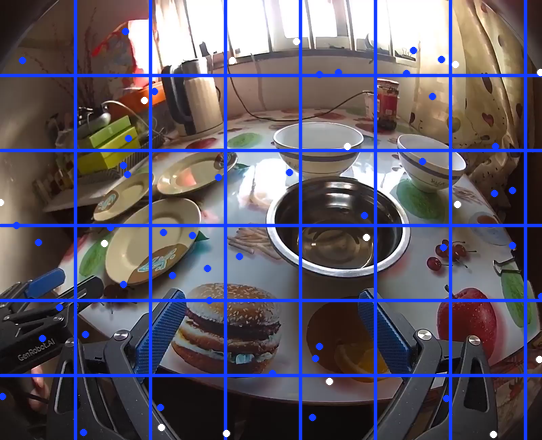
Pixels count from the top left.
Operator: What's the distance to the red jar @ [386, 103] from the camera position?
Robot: 15.0 inches
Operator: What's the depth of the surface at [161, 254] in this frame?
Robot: 8.5 inches
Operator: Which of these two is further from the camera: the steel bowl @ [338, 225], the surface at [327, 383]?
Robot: The steel bowl @ [338, 225]
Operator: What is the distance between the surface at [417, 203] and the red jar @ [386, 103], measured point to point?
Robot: 13.0 inches
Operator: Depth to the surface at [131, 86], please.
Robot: 18.4 inches
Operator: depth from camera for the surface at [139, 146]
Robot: 20.8 inches
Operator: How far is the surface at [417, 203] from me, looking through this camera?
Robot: 8.8 inches
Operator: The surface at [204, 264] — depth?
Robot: 8.0 inches
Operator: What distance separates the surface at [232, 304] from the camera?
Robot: 6.6 inches
